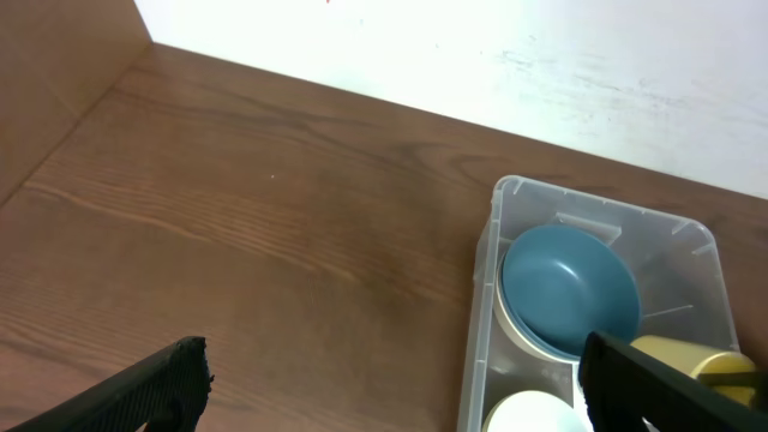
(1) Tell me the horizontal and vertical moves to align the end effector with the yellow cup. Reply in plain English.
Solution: Adjust 27.2cm right and 17.4cm down.
